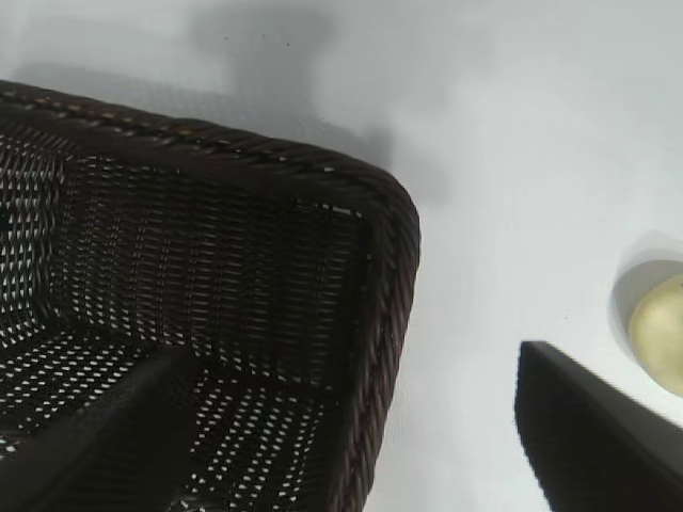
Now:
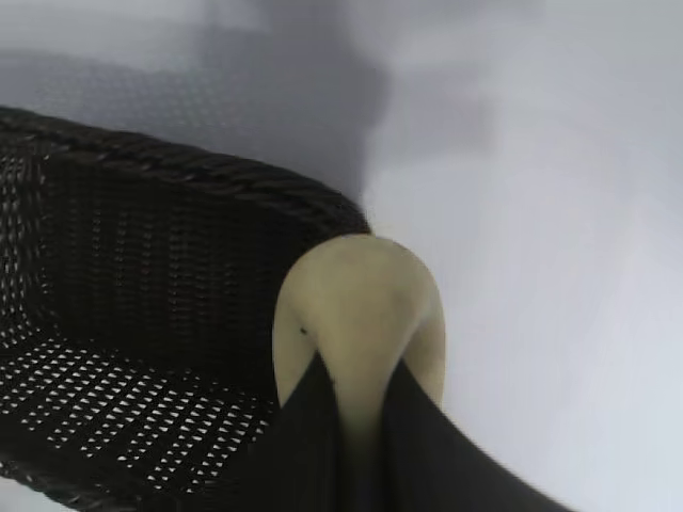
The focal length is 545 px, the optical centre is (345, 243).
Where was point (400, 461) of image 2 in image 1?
on the gripper
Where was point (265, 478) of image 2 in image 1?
on the gripper
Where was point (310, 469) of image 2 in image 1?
on the gripper
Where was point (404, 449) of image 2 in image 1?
on the gripper
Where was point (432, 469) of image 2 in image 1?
on the gripper
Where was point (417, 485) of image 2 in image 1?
on the gripper
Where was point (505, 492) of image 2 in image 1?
on the gripper
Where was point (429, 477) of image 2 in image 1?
on the gripper
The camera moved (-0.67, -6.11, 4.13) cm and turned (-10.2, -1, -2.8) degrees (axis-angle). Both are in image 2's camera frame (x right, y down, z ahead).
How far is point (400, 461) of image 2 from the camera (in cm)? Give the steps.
Same point in image 1: it moves with the camera, so can't triangulate
Depth by eye ≈ 7.5 cm
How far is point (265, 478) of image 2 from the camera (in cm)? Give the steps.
Same point in image 1: it moves with the camera, so can't triangulate
Depth by eye ≈ 7.1 cm
